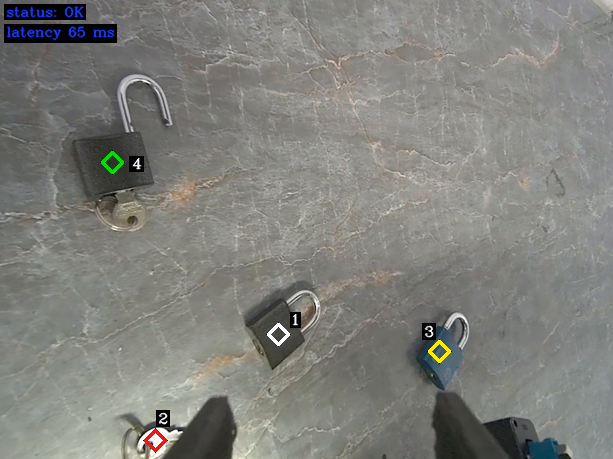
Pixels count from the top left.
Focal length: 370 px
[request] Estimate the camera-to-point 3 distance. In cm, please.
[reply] 31.5 centimeters
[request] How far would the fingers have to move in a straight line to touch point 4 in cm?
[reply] 16.4 centimeters
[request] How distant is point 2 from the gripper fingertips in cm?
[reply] 15.9 centimeters
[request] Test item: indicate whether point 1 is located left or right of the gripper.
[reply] left
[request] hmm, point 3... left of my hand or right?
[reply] right
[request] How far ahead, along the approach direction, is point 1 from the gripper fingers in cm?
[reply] 11.6 centimeters
